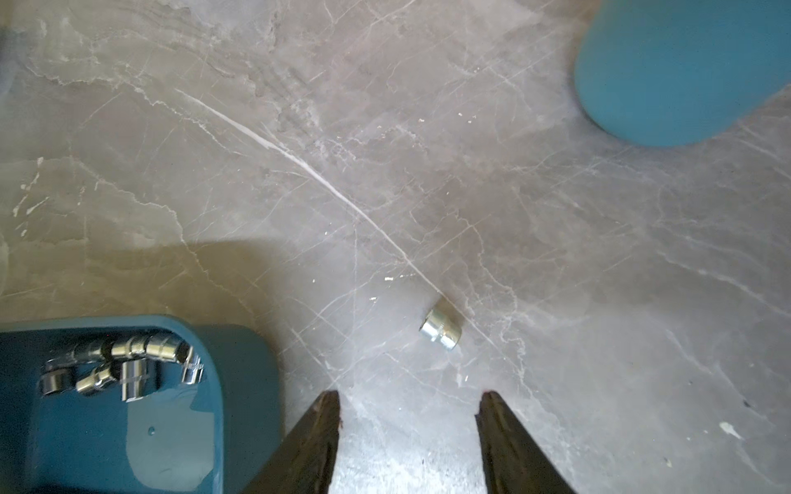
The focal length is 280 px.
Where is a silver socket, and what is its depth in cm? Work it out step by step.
Location: (438, 328)
Opposite edges: (425, 319), (458, 341)
Span in pixels = √((458 − 425)² + (341 − 319)²) = 40 px
True span ≈ 2.4 cm
Depth = focal length × true span / span in pixels = 280 × 2.4 / 40 = 16.8 cm
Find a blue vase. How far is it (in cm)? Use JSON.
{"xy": [679, 64], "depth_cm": 13.1}
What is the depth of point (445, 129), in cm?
21.0
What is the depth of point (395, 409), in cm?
18.7
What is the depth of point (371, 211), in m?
0.211
